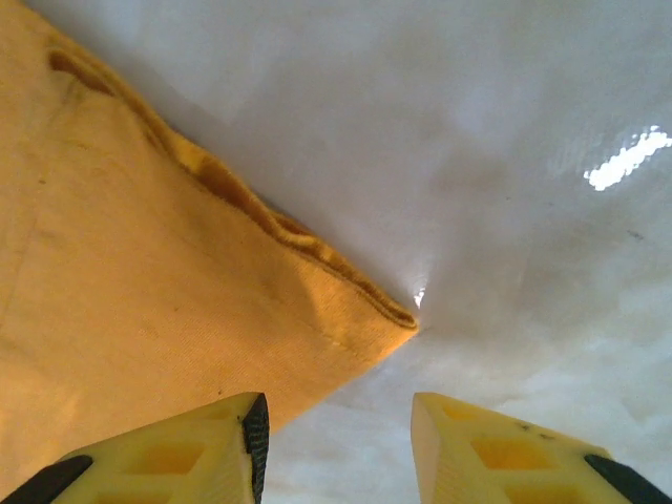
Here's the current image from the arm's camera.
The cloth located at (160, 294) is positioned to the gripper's left.
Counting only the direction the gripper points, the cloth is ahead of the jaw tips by 0.026 m.
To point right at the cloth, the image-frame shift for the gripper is up.
